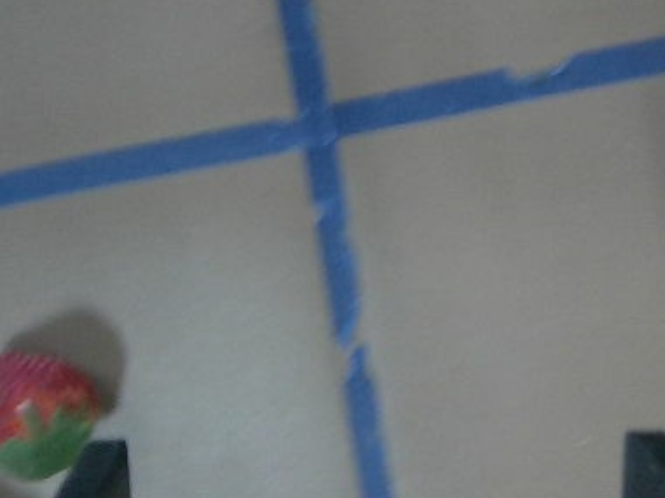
Is the strawberry at pixel 41,402 left or right of the robot hand?
Answer: Easy: left.
The strawberry at pixel 41,402: still ahead of the fingertips after they advance 5 cm in the direction they face? (yes/no)
Answer: Yes.
